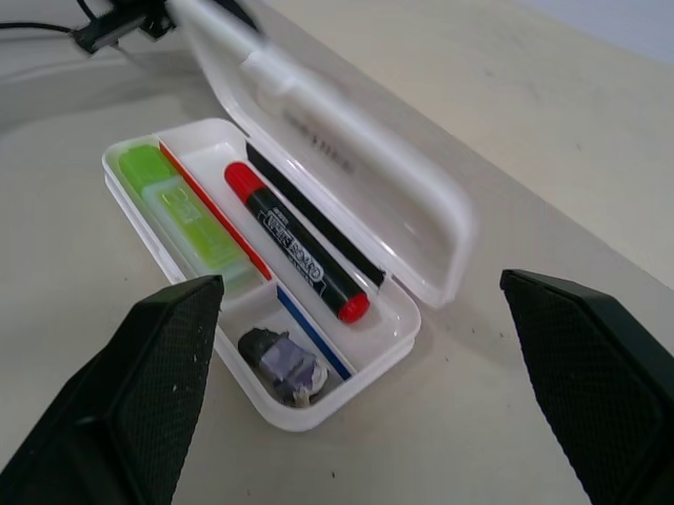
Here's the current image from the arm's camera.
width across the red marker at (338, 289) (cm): 1.6
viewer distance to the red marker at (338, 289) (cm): 20.1
